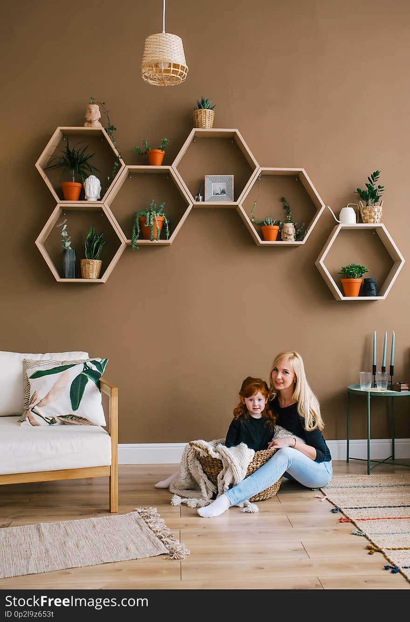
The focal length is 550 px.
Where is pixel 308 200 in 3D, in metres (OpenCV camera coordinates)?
(0.74, -0.79, 3.97)

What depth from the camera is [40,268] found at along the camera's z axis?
149 inches

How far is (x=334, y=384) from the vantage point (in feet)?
12.9

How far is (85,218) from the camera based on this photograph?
3834 mm

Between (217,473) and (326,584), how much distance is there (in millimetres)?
1024

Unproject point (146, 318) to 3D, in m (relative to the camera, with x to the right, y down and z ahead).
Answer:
(-0.40, 0.05, 3.85)

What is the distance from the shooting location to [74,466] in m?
2.80

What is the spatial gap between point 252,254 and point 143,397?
4.13 feet

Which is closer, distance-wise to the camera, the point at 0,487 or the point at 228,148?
the point at 0,487

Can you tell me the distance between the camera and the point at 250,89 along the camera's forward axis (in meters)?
3.91

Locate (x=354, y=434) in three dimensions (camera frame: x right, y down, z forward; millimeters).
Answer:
(1069, 883, 3939)

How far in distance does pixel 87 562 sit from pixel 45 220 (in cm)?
233

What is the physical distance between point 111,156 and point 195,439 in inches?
80.8

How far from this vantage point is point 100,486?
10.9ft

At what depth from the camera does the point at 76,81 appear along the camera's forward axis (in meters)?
3.82

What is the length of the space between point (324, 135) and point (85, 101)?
171cm

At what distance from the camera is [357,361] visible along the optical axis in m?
3.97

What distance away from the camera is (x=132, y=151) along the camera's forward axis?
3840mm

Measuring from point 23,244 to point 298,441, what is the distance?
2234mm

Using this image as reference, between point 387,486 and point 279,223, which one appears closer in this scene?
point 387,486
